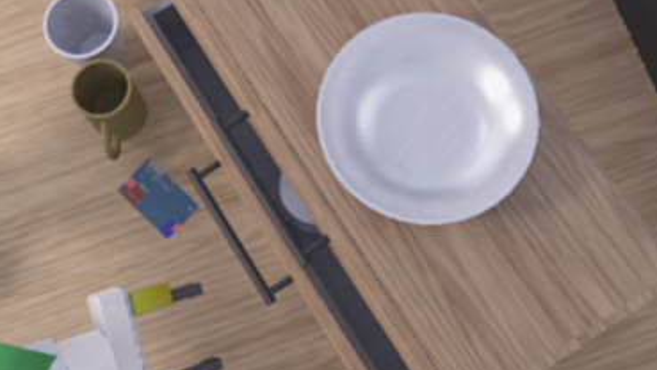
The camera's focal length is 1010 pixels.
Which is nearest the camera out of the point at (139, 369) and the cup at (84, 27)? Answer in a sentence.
It's the point at (139, 369).
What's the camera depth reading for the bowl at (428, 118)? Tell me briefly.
Approximately 0.875 m.
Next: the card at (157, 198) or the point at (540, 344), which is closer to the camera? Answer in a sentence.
That's the point at (540, 344).
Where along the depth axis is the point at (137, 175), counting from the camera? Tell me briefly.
Somewhere near 1.192 m.
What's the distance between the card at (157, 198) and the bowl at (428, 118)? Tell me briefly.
Around 0.429 m.
